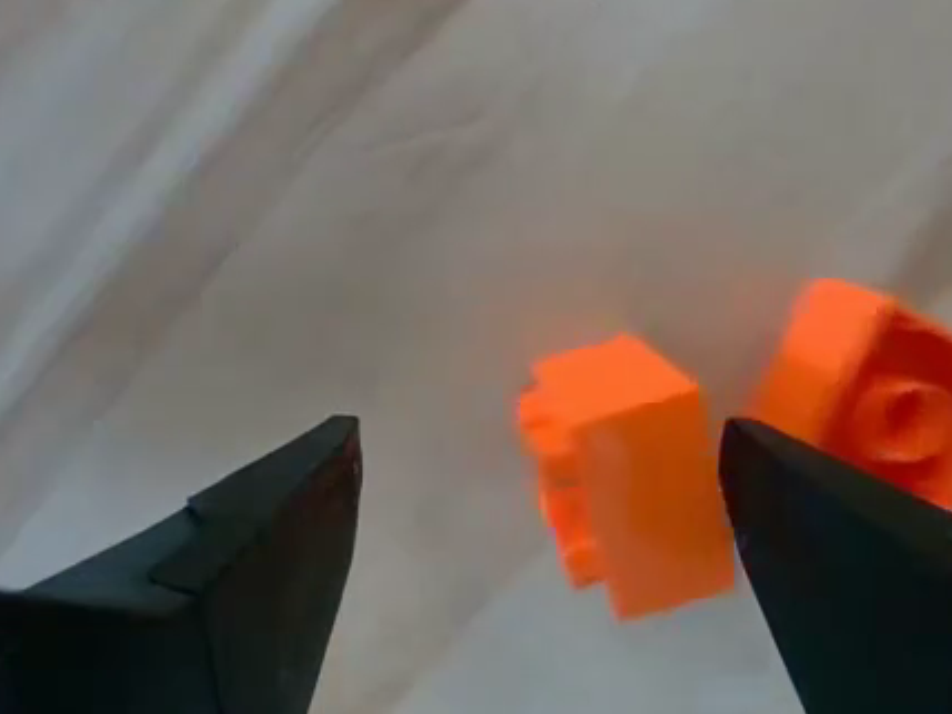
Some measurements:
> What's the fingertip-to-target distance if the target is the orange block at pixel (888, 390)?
about 2.0 in
